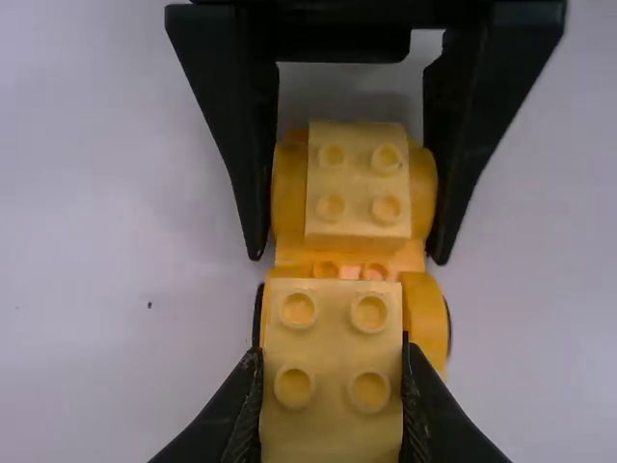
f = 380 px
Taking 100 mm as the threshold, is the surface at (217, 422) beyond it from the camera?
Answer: no
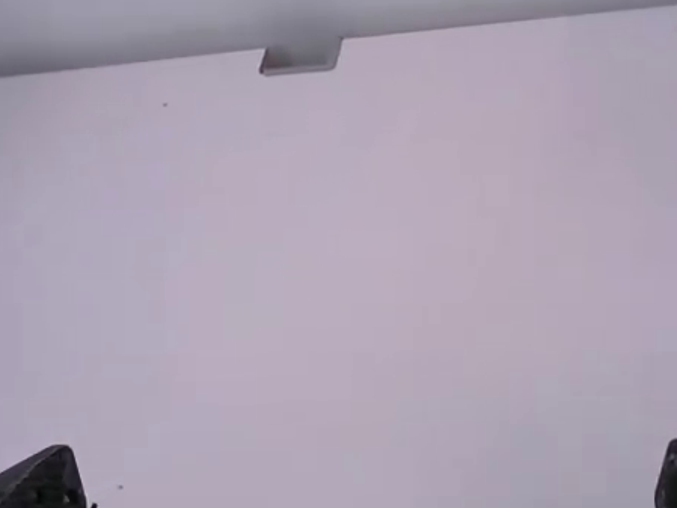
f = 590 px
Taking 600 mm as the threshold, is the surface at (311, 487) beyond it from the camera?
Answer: no
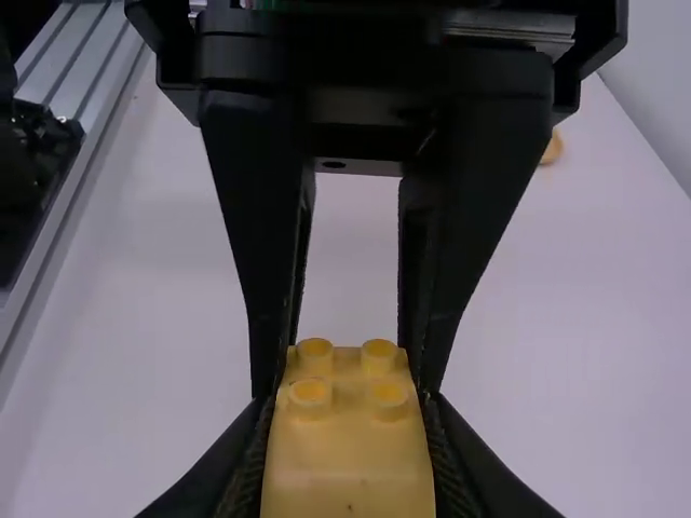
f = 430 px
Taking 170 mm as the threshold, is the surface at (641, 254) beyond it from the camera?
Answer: yes
